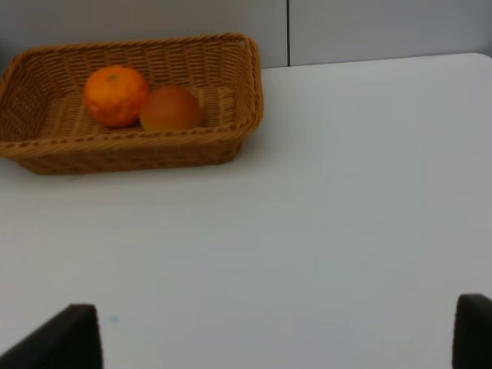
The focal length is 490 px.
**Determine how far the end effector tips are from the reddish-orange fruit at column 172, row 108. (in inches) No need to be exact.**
17 in

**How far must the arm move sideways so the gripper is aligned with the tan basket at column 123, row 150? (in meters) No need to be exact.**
0.14 m left

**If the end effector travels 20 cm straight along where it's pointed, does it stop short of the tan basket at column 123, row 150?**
yes

